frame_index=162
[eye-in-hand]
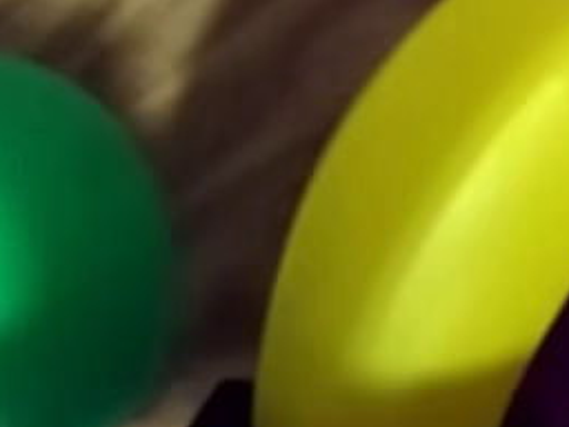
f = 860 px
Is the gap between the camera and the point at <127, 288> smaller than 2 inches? Nope
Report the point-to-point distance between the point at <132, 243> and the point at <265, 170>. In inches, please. Roughly 2.2 inches
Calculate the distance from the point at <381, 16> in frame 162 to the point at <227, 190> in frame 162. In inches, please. Roughly 1.8 inches
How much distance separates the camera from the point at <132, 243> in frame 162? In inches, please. Roughly 4.6 inches
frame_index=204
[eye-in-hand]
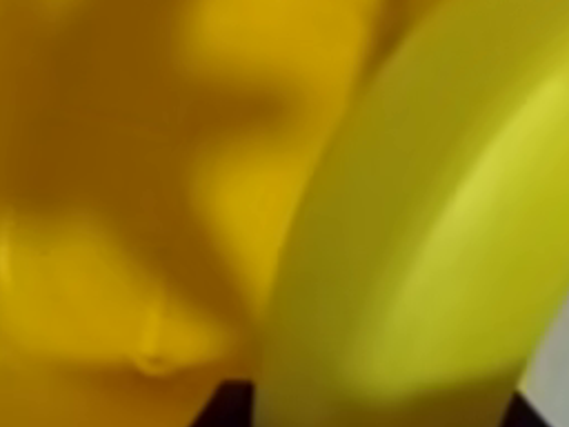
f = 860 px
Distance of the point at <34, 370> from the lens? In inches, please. Roughly 11.7 inches
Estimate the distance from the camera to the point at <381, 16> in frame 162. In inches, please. Roughly 6.3 inches
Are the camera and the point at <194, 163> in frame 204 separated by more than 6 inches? Yep
